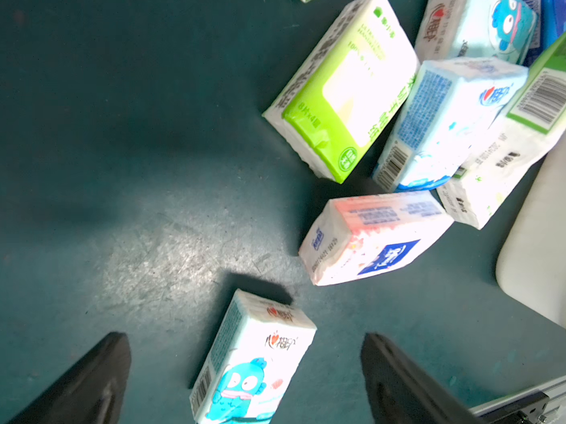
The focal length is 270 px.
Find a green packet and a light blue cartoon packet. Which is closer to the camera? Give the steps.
Green packet: at (332, 110), depth ≈ 12.6 cm
Light blue cartoon packet: at (262, 341), depth ≈ 15.0 cm
Depths: 12.6 < 15.0
Closer to the camera: green packet
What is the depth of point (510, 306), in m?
0.303
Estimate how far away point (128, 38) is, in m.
0.114
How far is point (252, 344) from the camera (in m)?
0.149
